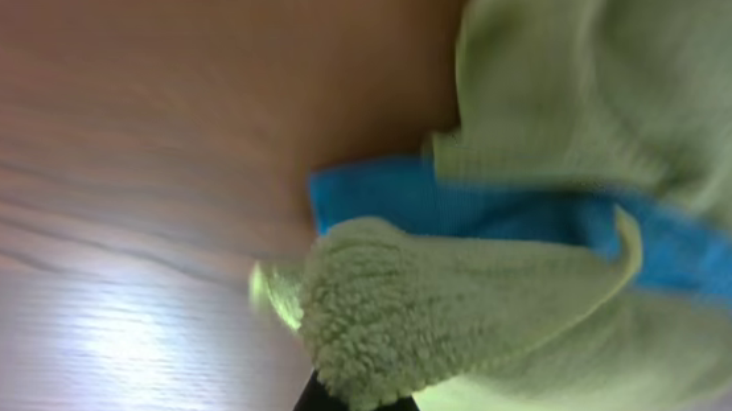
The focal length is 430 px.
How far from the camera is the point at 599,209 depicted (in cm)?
22.2

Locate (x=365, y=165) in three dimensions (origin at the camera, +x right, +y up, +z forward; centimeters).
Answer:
(-0.1, 2.3, 24.6)

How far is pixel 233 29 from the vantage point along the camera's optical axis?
224 millimetres

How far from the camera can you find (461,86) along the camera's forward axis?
23.1 cm

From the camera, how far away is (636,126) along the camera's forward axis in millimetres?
220

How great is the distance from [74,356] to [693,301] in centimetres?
35.0

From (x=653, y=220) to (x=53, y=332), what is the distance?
13.29 inches

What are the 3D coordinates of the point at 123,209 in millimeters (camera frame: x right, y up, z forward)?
(-135, -2, 232)

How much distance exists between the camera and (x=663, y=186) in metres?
0.230

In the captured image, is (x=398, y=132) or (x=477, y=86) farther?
(x=398, y=132)

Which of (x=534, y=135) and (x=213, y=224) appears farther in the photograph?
(x=213, y=224)

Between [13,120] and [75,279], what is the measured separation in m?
0.090

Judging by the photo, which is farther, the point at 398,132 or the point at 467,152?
the point at 398,132

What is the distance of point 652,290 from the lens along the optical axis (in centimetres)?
22.9

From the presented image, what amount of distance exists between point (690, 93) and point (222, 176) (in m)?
0.242

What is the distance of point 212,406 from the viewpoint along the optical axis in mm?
261

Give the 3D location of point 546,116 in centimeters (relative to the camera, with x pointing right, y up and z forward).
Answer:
(8.9, 4.4, 21.5)

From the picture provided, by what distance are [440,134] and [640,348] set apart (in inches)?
6.00

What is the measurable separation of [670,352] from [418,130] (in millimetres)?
179

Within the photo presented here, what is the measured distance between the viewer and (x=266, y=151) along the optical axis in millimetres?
238

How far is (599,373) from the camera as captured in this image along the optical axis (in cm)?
21.5
